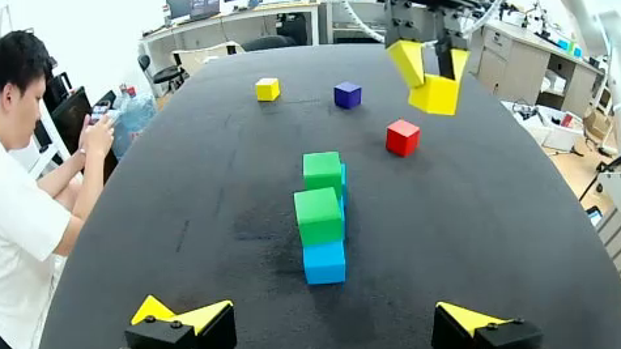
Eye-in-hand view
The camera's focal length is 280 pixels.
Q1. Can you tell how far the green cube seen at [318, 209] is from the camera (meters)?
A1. 0.195 m

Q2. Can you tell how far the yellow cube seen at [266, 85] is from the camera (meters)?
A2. 0.422 m

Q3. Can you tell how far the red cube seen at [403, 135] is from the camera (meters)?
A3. 0.306 m

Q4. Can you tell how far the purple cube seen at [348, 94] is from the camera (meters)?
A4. 0.390 m

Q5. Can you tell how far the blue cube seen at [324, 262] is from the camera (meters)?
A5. 0.201 m

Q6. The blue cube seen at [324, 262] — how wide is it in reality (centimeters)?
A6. 3.0 cm

